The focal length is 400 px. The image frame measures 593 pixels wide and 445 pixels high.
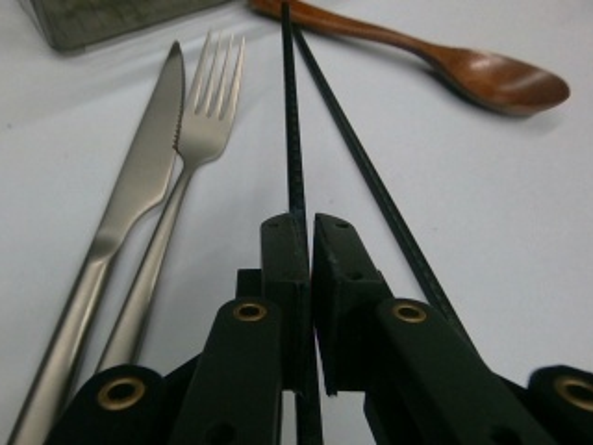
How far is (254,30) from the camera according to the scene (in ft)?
0.766

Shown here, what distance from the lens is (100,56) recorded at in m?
0.203

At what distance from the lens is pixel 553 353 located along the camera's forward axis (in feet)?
0.564

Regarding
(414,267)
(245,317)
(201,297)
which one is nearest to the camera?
(245,317)

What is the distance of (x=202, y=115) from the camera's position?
0.642 ft

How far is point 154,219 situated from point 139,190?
0.014m

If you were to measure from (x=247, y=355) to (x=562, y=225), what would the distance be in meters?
0.199

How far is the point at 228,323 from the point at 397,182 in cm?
15.0

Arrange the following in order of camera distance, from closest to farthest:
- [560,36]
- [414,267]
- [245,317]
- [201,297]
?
[245,317] < [201,297] < [414,267] < [560,36]

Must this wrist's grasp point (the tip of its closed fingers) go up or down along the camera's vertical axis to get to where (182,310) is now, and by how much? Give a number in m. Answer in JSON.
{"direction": "down", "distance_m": 0.027}

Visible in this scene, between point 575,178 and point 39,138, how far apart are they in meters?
0.268

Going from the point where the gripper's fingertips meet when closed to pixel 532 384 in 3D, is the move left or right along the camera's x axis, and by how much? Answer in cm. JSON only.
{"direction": "right", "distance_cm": 3.2}

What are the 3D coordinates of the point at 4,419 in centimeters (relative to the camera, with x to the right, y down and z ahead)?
(-9.6, 6.5, 12.5)

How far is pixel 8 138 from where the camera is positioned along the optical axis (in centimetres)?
17.3

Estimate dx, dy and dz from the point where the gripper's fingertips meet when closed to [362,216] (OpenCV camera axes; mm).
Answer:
(28, -11, 73)

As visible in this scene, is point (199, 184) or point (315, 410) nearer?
point (315, 410)

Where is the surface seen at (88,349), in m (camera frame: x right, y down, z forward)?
(-0.075, 0.045, 0.138)

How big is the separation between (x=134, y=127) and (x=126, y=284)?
80 millimetres

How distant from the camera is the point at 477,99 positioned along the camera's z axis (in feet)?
0.741

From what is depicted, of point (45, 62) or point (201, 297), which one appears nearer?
point (201, 297)

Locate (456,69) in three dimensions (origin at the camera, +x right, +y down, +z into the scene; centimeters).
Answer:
(8.8, -8.4, 22.7)

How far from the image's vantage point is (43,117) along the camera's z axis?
18.2 centimetres

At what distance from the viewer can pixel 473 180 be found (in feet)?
0.681

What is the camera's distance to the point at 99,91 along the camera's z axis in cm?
19.4

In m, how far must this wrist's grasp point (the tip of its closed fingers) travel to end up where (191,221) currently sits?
0.074

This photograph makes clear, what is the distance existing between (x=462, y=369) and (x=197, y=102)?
0.586ft

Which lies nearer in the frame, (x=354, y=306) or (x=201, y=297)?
(x=354, y=306)
